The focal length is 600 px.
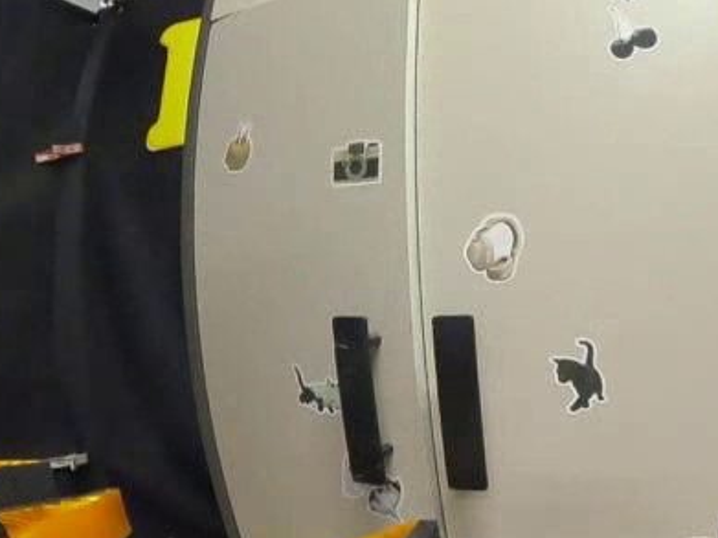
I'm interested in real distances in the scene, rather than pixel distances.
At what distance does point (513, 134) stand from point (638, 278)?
15.3 cm

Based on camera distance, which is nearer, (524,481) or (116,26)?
(524,481)

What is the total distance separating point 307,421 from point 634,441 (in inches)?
10.87

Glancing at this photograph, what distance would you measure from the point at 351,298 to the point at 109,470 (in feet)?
3.116

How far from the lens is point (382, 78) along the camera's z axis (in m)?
0.465

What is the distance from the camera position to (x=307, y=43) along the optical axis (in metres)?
0.505

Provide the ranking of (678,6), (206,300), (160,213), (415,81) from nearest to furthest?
(678,6) < (415,81) < (206,300) < (160,213)

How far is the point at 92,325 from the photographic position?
1111mm

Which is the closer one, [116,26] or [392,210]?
[392,210]

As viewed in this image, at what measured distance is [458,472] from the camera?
1.431 ft

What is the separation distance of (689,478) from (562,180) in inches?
10.80

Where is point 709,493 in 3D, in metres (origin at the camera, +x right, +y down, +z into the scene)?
(0.249, 0.199, 0.355)

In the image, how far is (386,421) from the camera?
0.467 meters

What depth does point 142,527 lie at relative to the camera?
3.633 ft

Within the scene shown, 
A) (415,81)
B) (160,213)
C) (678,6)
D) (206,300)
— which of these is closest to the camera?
(678,6)

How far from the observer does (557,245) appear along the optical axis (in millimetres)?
403

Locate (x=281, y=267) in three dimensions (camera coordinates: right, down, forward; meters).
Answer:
(-0.068, -0.002, 0.512)

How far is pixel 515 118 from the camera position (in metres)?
0.418

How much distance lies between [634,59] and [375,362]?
0.335 metres

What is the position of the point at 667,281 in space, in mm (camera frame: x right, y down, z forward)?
(213, 11, 369)

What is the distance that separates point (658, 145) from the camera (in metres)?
0.370

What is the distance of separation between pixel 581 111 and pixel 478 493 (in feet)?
1.145

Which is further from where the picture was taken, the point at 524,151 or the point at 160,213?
the point at 160,213
